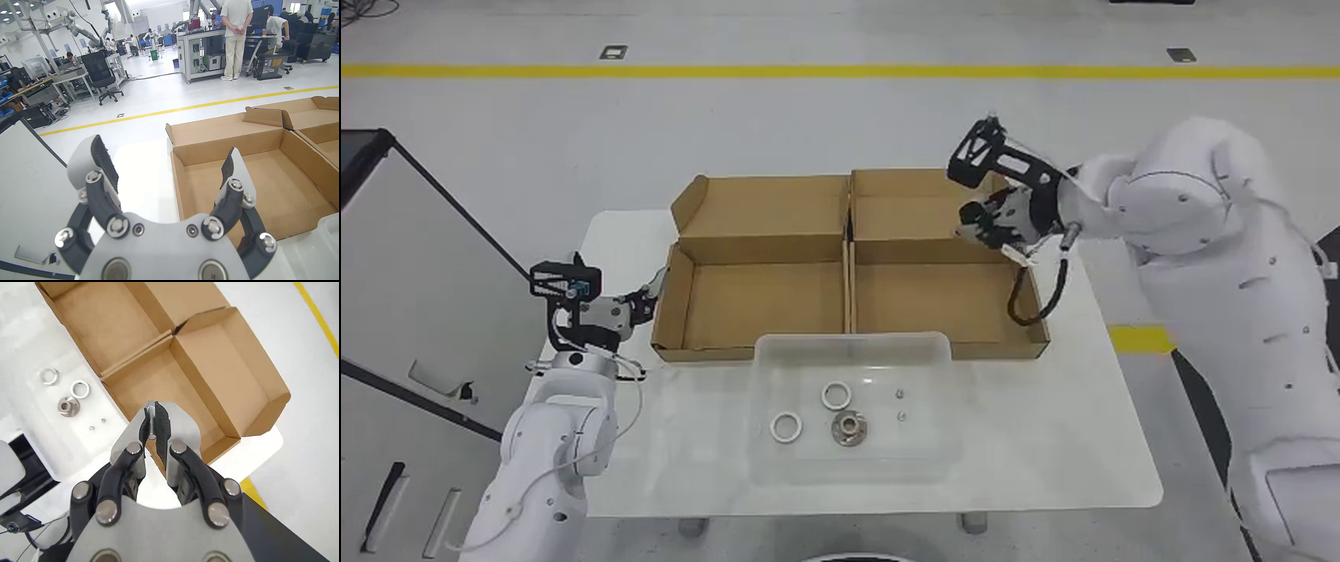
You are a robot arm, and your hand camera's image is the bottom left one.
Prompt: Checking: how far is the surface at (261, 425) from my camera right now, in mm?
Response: 388 millimeters

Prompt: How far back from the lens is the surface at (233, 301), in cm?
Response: 113.0 centimeters

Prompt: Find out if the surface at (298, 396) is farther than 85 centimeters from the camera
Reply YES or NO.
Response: YES

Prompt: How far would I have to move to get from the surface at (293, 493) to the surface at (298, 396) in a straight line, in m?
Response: 0.851 meters

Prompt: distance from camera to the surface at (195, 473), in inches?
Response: 3.0 inches

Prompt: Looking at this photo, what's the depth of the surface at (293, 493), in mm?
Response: 1314 millimeters

